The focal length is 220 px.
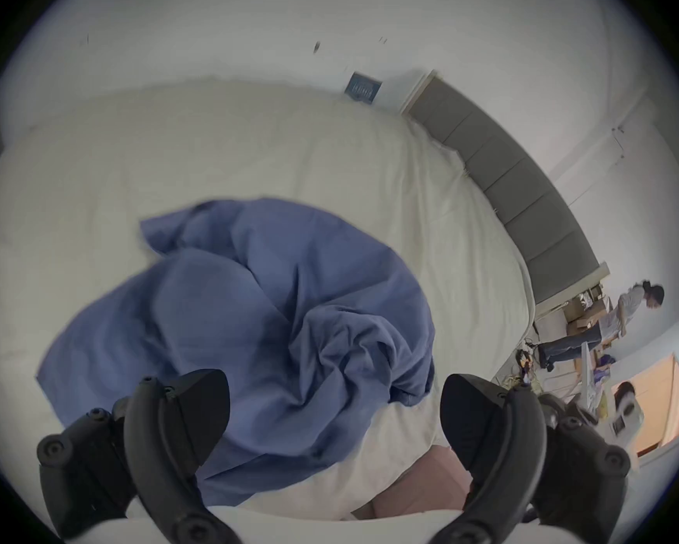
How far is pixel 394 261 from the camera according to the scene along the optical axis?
0.284m

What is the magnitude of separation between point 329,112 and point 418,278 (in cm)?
58.2

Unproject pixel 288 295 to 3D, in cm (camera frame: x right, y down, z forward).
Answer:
(-5.8, 2.6, 24.3)

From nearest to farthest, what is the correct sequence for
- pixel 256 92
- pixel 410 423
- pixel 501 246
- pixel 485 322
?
pixel 410 423 → pixel 485 322 → pixel 256 92 → pixel 501 246

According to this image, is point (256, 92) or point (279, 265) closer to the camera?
point (279, 265)

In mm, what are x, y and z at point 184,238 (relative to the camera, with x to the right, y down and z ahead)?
(-182, -40, 217)

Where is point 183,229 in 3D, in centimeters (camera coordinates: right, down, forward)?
(-18.8, -5.2, 22.1)

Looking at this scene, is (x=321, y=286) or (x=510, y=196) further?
(x=510, y=196)

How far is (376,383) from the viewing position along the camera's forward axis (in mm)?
183

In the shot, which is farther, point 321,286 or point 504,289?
point 504,289

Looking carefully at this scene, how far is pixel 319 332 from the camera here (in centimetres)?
19.4

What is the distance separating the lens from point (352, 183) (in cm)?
42.1

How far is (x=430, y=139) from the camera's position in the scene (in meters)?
0.819

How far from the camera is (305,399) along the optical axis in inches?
6.90

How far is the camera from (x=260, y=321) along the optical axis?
207 mm

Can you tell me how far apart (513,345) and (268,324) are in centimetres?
60.8

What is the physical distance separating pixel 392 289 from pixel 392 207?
245mm

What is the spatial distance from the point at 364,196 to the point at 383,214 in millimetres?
52

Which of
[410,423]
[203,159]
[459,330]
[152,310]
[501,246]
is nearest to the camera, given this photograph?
[152,310]

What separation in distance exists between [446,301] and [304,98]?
2.429 feet

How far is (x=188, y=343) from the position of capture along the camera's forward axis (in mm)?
172

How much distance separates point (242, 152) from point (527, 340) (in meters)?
2.097

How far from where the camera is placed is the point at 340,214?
14.31 inches
